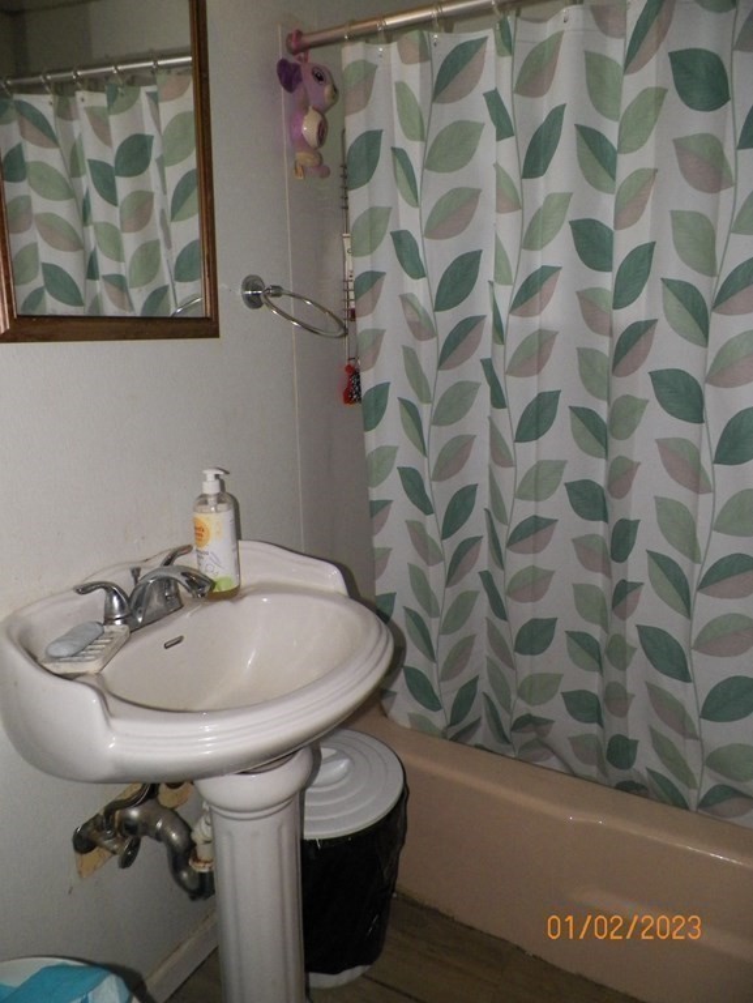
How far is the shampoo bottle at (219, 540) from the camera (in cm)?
124.5
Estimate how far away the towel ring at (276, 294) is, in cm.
137.3
